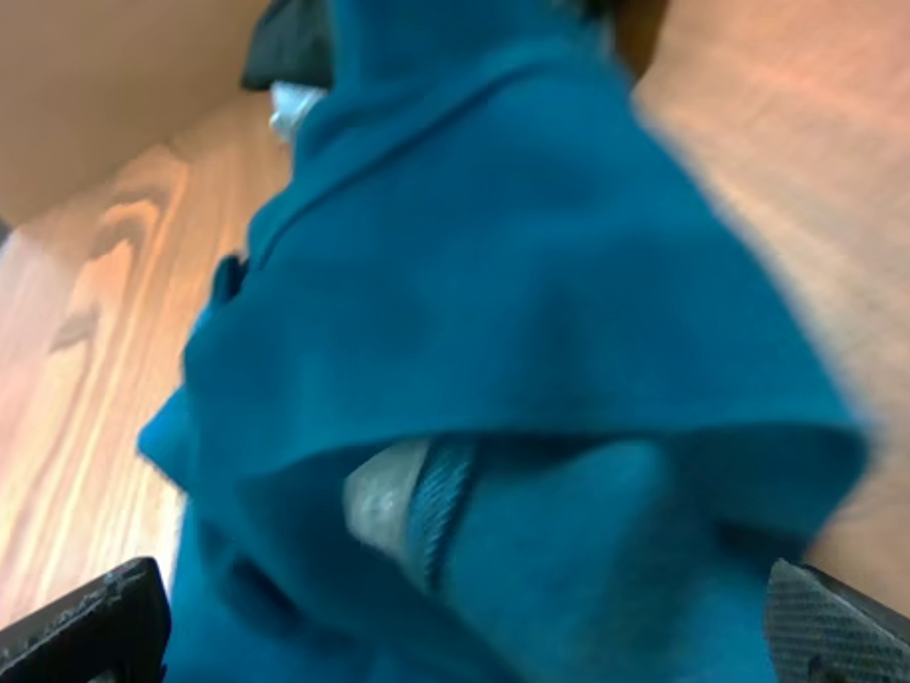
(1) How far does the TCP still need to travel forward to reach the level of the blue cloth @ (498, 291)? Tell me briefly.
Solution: The approach depth from the fingertips to the blue cloth @ (498, 291) is about 0.04 meters.
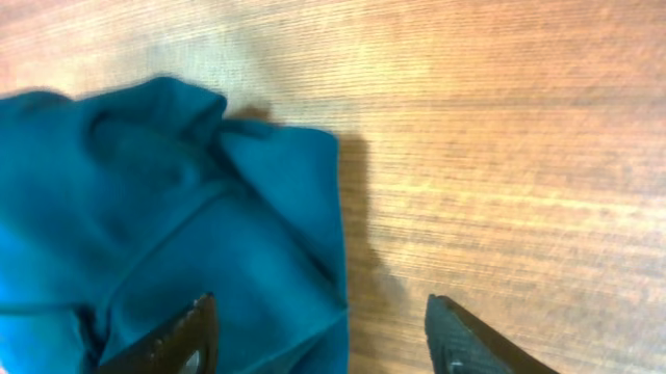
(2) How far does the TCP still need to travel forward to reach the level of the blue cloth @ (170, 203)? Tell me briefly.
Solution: The approach depth from the fingertips to the blue cloth @ (170, 203) is about 0.06 meters.
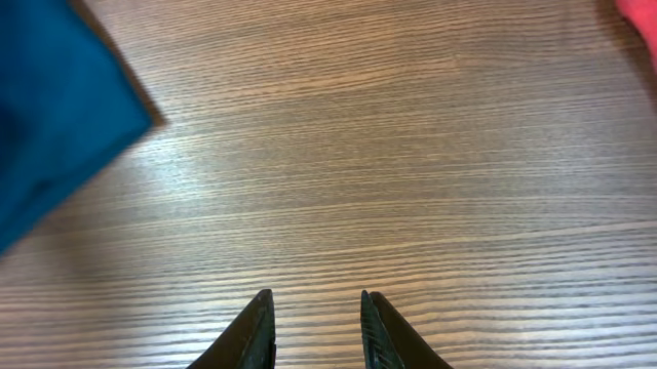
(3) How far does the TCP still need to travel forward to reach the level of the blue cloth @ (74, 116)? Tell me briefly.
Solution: The approach depth from the fingertips to the blue cloth @ (74, 116) is about 0.19 meters.
